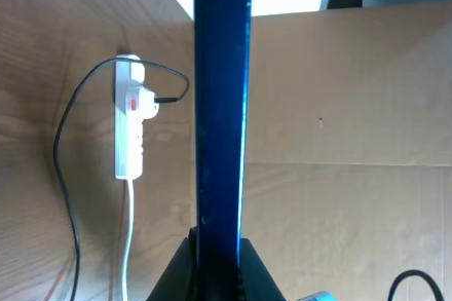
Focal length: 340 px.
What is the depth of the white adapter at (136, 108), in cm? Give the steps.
Physical size ≈ 19.4 cm
Opposite edges: (136, 63), (136, 177)
Size in the image = 177 − 63 = 114 px
Distance from the camera = focal length × physical size / size in the image = 340 × 19.4 / 114 = 57.9 cm
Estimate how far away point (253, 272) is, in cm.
7.1
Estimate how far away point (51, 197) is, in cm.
40.8
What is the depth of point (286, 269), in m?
0.92
